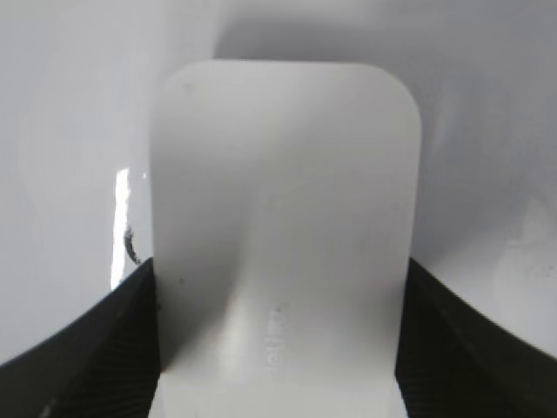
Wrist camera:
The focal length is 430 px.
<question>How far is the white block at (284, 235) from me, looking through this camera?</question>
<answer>About 9.9 centimeters.</answer>
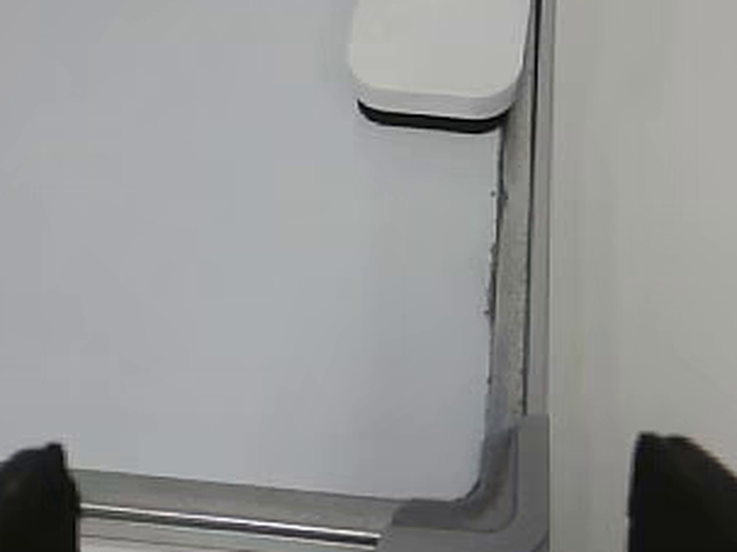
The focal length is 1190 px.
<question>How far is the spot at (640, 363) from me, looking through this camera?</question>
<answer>About 37.6 centimeters.</answer>
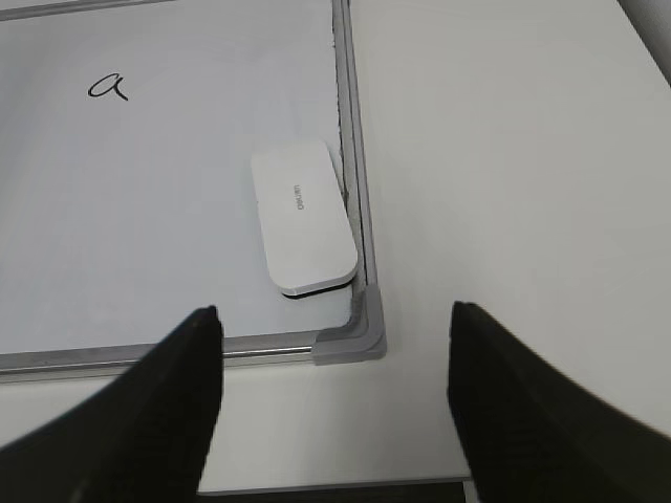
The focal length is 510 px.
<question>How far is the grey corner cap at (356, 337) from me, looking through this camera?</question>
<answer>About 32.9 centimeters.</answer>
